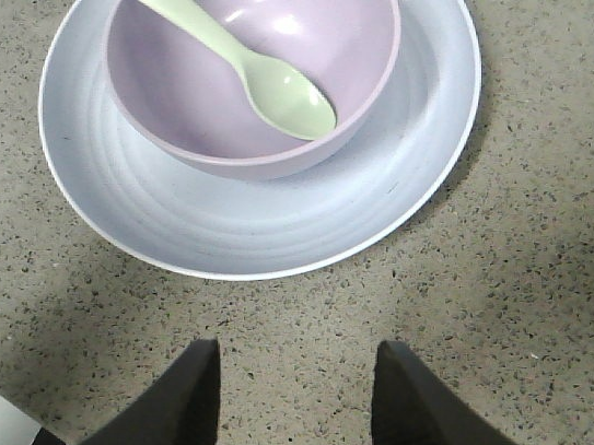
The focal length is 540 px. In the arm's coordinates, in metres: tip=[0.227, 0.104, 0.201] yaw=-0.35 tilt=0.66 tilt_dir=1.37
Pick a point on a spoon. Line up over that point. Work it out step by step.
Spoon: at (287, 101)
Spot straight below the gripper: (326, 391)
Offset right in the picture ~ -0.021 m
Offset up in the picture ~ 0.147 m
Picture right, in the arm's axes = (cos(yaw), sin(yaw)) = (cos(-0.35), sin(-0.35)) = (0.939, -0.343)
Picture up, in the arm's axes = (-sin(yaw), cos(yaw)) = (0.343, 0.939)
Move = offset right * picture right + offset up * picture up = -0.021 * (0.939, -0.343) + 0.147 * (0.343, 0.939) = (0.031, 0.145) m
New position = tip + move = (0.227, 0.104) + (0.031, 0.145) = (0.258, 0.249) m
Distance to move = sqrt(0.031**2 + 0.145**2) = 0.148 m
Already lined up (within 0.02 m)? 0.148 >= 0.02, so no
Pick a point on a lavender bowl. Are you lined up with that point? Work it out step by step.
Lavender bowl: at (181, 95)
Spot straight below the gripper: (326, 391)
Offset right in the picture ~ -0.073 m
Offset up in the picture ~ 0.145 m
Picture right, in the arm's axes = (cos(yaw), sin(yaw)) = (cos(-0.35), sin(-0.35)) = (0.939, -0.343)
Picture up, in the arm's axes = (-sin(yaw), cos(yaw)) = (0.343, 0.939)
Move = offset right * picture right + offset up * picture up = -0.073 * (0.939, -0.343) + 0.145 * (0.343, 0.939) = (-0.019, 0.161) m
New position = tip + move = (0.227, 0.104) + (-0.019, 0.161) = (0.208, 0.265) m
Distance to move = sqrt((-0.019)**2 + 0.161**2) = 0.162 m
Lined up (within 0.02 m)? 0.162 >= 0.02, so no
